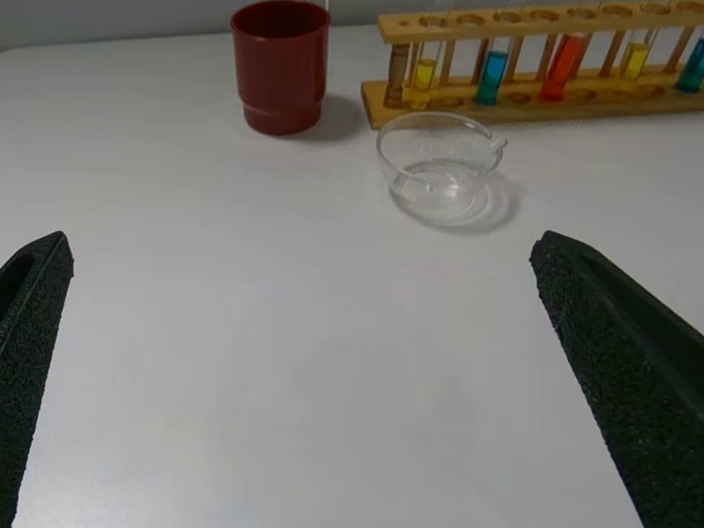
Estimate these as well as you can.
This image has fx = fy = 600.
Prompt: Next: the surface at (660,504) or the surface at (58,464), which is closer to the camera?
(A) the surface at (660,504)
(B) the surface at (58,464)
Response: (A)

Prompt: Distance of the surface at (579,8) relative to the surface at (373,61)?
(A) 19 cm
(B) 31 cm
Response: (A)

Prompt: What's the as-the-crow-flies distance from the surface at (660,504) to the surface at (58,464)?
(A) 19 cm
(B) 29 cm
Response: (B)

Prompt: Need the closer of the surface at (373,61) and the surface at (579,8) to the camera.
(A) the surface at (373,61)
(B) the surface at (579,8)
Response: (B)

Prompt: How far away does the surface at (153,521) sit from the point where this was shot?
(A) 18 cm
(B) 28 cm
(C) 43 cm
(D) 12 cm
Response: (B)

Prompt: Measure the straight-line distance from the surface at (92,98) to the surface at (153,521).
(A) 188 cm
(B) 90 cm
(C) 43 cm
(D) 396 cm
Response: (C)

